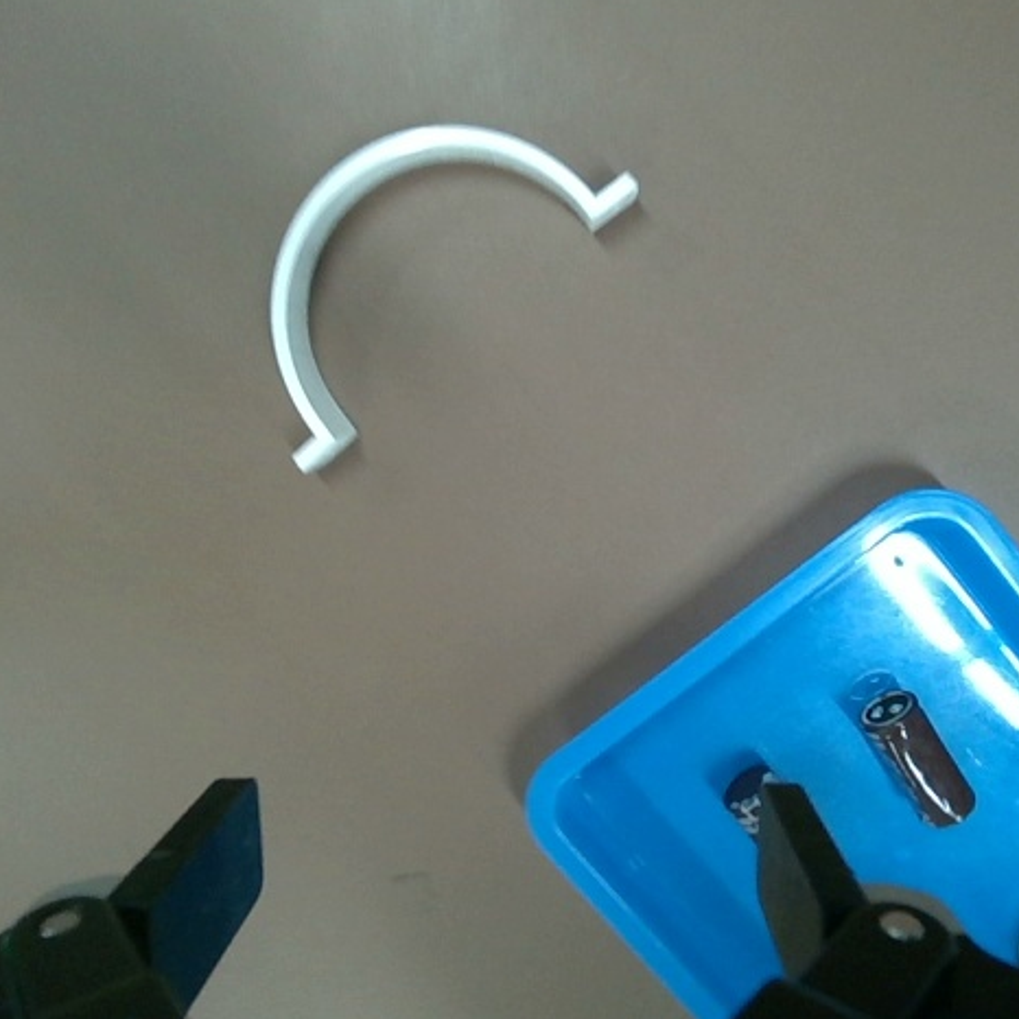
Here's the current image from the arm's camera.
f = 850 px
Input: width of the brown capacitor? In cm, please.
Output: 2.5
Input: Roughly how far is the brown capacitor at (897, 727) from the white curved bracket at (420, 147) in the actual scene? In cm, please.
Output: 34.1
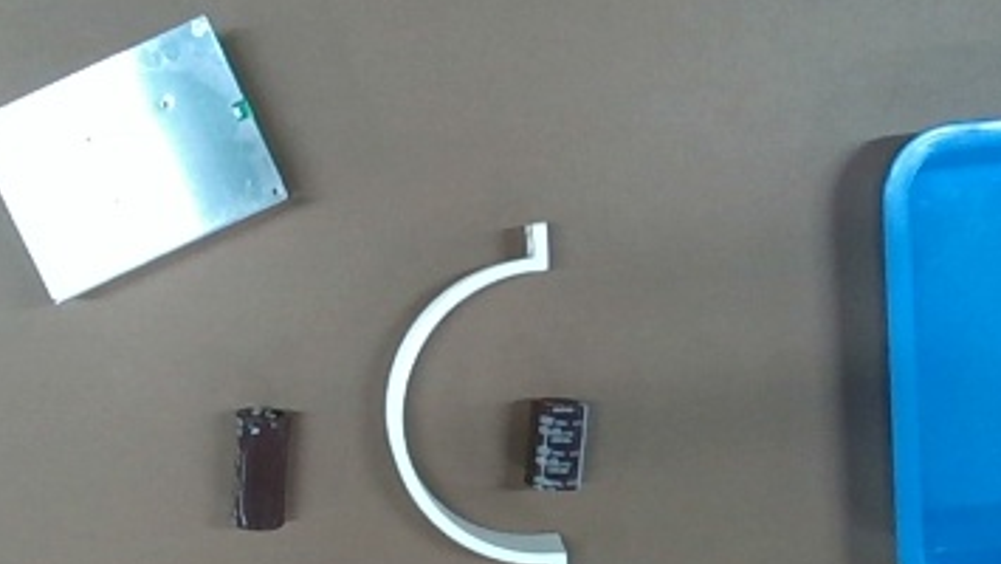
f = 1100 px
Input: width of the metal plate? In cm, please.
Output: 12.9
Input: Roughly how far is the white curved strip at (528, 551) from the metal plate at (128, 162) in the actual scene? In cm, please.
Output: 29.4
